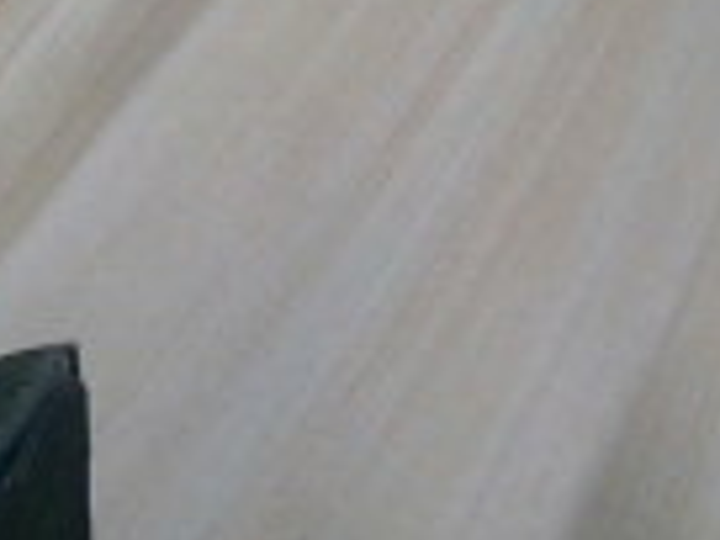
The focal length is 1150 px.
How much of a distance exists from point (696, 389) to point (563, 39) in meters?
0.061

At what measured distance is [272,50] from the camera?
175mm

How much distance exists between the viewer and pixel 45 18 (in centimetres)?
17.7

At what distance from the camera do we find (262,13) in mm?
179

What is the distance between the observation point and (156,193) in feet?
0.527

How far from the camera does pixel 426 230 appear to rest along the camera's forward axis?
0.523ft

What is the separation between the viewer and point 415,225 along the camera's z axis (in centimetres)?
16.0

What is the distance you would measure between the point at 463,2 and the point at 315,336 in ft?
0.208

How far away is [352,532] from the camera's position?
13.6cm

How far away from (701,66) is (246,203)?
0.073 metres

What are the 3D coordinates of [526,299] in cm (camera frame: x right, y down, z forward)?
(2.2, 0.4, 15.4)

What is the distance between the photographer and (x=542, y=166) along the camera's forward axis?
6.53 inches

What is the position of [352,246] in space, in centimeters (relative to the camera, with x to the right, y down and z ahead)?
(-0.1, -0.3, 15.7)

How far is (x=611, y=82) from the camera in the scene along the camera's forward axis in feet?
0.573

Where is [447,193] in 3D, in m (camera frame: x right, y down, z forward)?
(0.012, -0.011, 0.163)

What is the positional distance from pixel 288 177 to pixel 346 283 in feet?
0.062

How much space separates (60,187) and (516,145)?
6.5cm
